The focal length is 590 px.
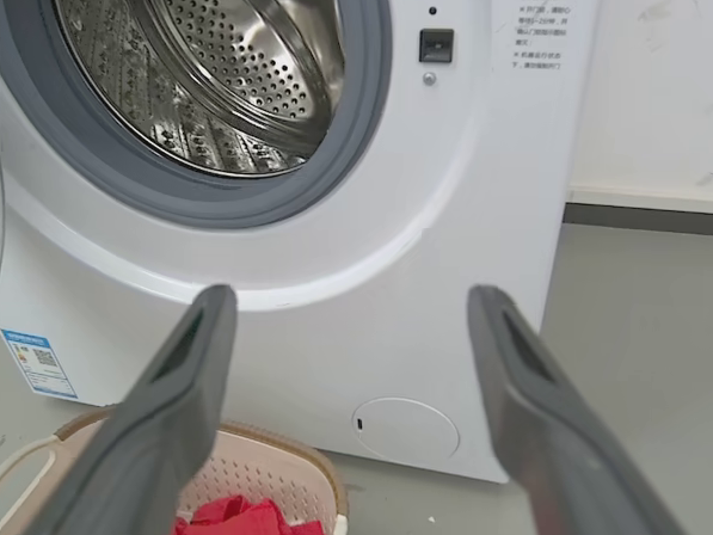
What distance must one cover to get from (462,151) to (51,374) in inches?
22.93

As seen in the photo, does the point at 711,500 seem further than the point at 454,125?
Yes

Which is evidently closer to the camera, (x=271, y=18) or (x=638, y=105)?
(x=271, y=18)

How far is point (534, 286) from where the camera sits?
18.36 inches

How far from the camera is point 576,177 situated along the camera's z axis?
1.03 m

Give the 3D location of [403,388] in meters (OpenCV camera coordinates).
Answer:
(0.044, 0.118, 0.575)

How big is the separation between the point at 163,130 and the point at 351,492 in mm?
454

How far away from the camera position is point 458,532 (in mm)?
620

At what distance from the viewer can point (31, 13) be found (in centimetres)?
49.0

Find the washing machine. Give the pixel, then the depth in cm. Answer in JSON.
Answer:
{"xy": [418, 203], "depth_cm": 46.5}

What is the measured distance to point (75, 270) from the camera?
0.59 m

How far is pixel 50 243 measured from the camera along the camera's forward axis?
1.885 feet

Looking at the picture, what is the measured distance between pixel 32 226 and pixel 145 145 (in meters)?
0.14

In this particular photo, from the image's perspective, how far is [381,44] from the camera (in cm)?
40.3

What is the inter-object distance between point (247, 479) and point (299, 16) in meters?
0.57

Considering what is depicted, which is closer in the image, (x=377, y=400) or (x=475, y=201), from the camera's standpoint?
(x=475, y=201)

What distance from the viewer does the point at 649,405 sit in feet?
2.45

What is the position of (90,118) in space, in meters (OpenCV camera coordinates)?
(-0.253, -0.141, 0.550)
